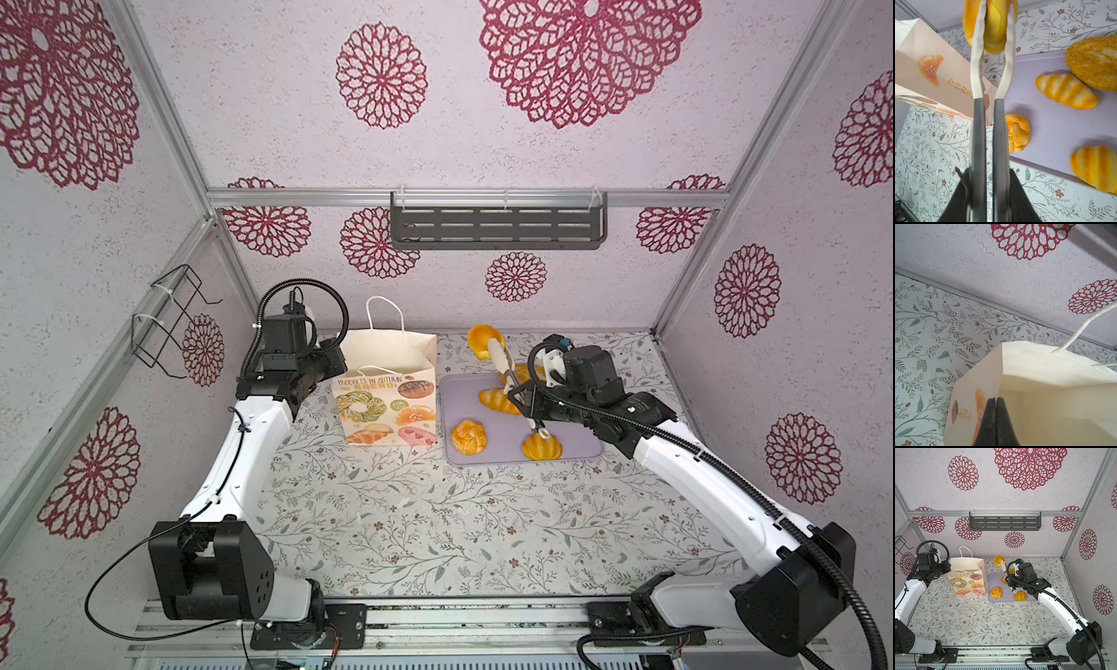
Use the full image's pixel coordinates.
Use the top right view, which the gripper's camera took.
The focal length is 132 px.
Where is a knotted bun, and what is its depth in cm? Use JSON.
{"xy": [1019, 131], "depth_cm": 28.8}
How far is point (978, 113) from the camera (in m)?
0.082
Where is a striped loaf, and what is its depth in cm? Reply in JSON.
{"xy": [1066, 91], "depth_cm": 27.5}
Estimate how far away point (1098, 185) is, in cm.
21.0
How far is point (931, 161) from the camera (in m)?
0.468
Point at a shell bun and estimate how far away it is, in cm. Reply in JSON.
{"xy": [1104, 174], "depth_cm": 20.3}
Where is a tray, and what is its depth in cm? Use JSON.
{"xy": [1068, 129], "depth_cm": 28.4}
